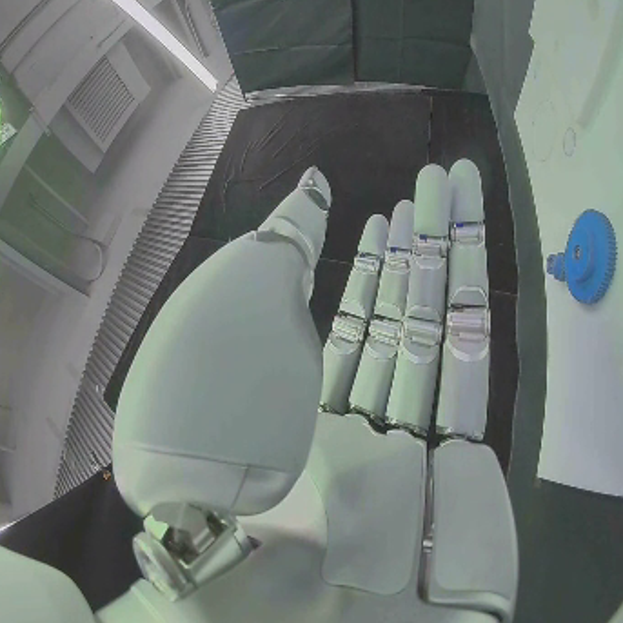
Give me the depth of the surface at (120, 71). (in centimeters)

Looks like 105.9 cm.

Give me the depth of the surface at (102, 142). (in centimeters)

Looks like 119.9 cm.

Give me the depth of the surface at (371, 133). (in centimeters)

Looks like 84.6 cm.

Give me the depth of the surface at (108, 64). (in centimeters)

Looks like 95.6 cm.

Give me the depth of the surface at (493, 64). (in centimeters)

Looks like 26.9 cm.

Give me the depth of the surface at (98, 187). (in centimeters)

Looks like 128.9 cm.

